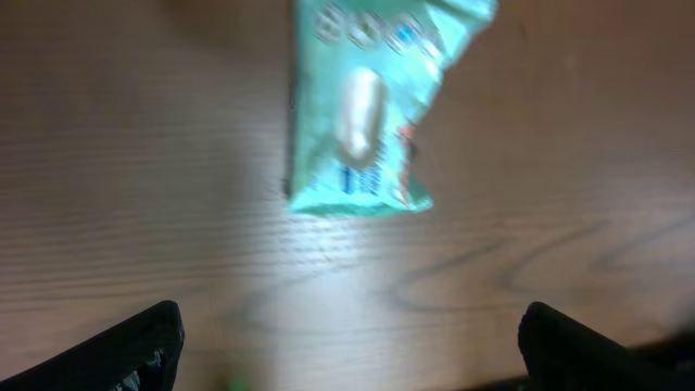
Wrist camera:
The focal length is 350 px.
How far is pixel (135, 341) located from pixel (352, 362)? Answer in centimetres. Number only.
=> 26.3
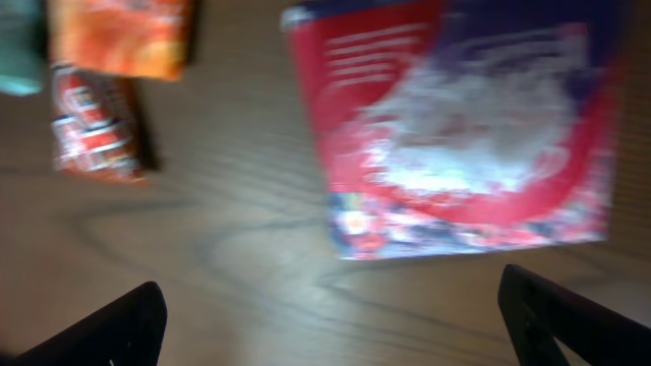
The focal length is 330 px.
How far is pixel (43, 326) located from pixel (491, 323)? Answer in centimetres. Number only.
=> 36.6
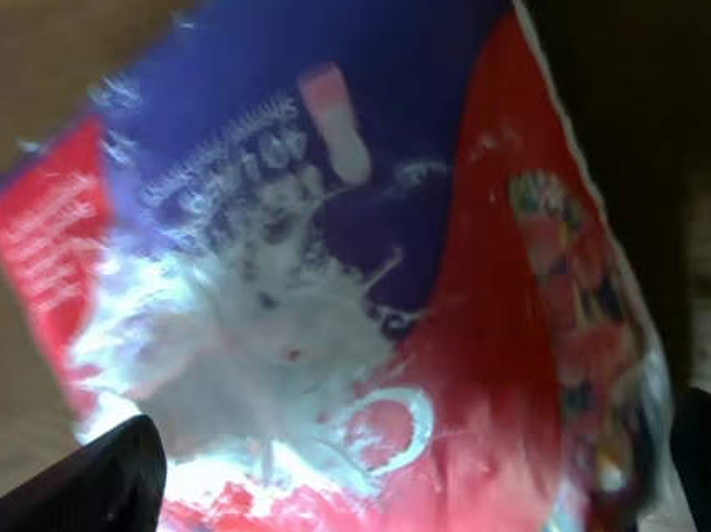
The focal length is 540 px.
How far is pixel (383, 182) located from pixel (348, 88)? Answer in centimetres. Number only.
=> 1.5
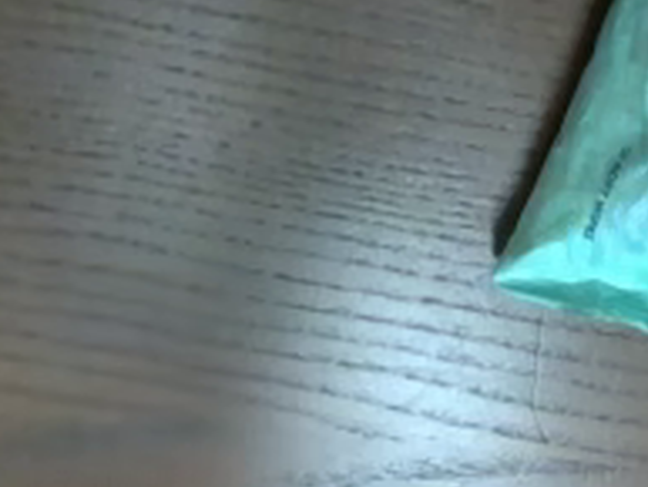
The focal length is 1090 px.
How far is pixel (559, 280) located from pixel (384, 183)? Answer in centimetres. Number only.
=> 4.4
